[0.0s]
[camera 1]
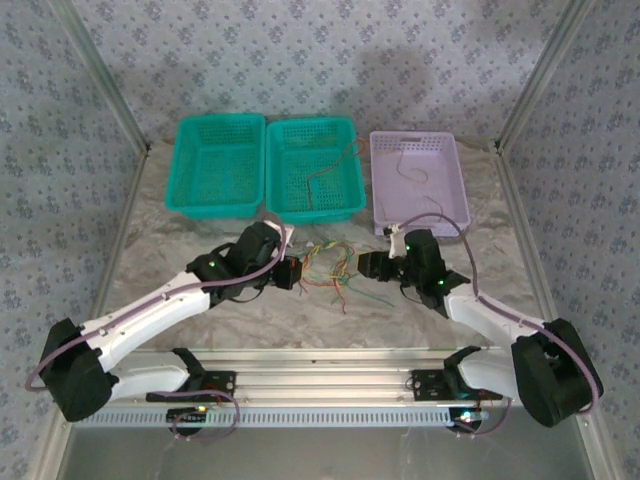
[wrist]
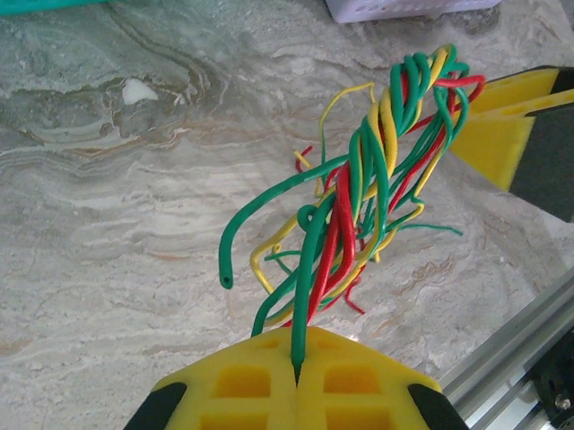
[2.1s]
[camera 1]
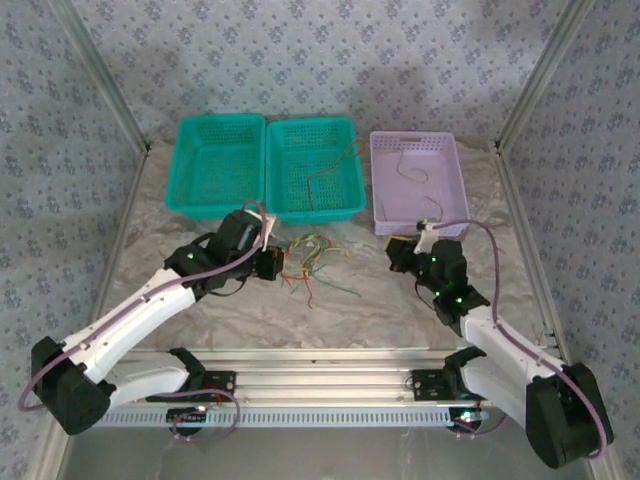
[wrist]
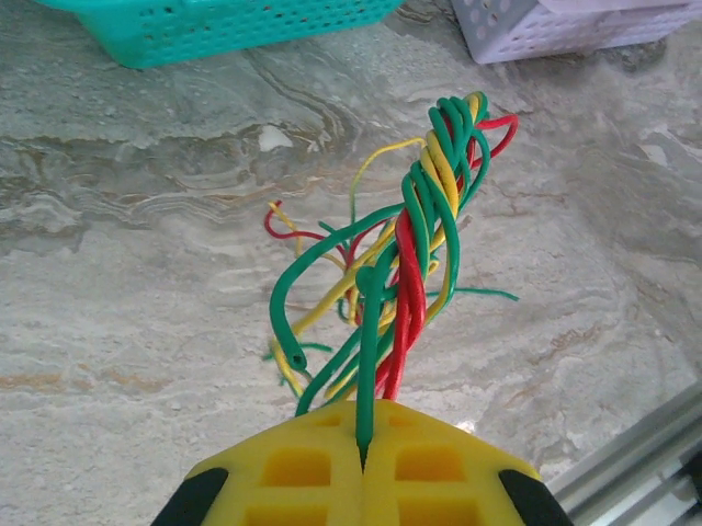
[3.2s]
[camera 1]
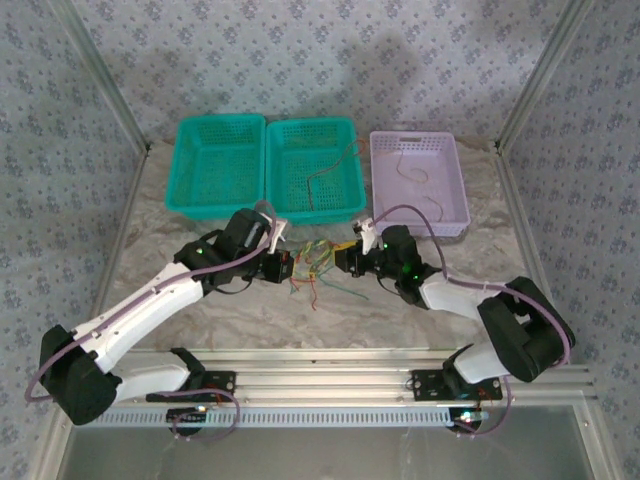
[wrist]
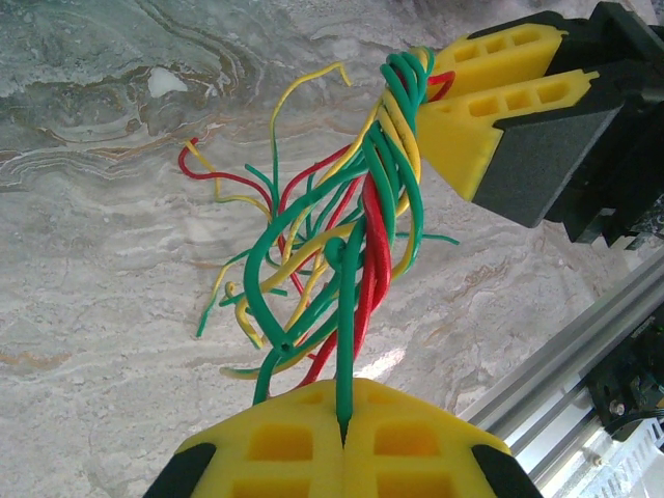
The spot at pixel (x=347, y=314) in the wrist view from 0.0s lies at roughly eleven inches from the camera.
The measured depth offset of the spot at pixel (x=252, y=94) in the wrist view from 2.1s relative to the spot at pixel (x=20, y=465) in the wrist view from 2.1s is three inches.
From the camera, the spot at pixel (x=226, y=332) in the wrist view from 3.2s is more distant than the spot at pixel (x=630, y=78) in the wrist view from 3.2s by four inches.
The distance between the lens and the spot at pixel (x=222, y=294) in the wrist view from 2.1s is ten inches.
